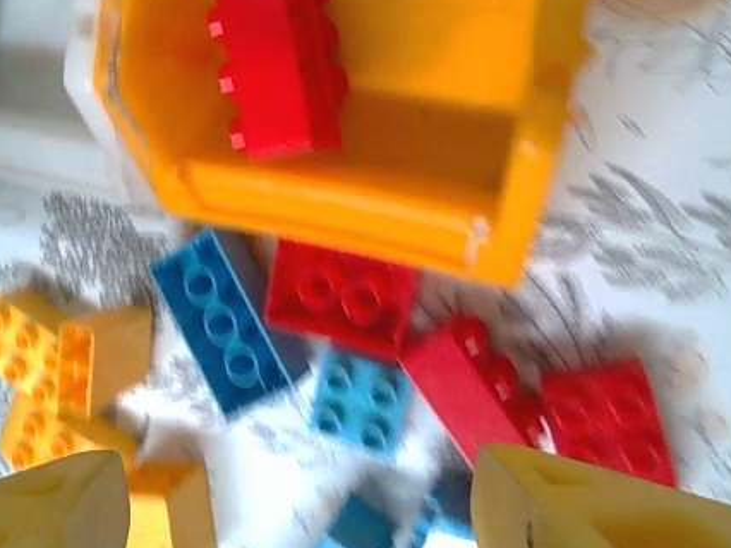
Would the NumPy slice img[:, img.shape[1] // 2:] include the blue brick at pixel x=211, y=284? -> No
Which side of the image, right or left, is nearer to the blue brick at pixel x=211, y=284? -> Left
